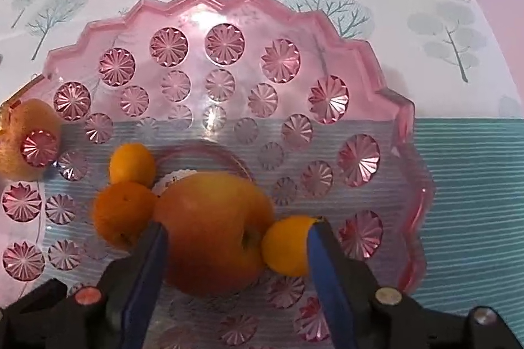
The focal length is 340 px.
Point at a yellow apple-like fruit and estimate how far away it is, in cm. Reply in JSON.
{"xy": [214, 215], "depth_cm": 16.1}
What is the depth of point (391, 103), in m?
0.166
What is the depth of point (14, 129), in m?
0.212
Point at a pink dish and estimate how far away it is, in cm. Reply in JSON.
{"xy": [249, 86], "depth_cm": 23.6}
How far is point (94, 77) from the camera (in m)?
0.242
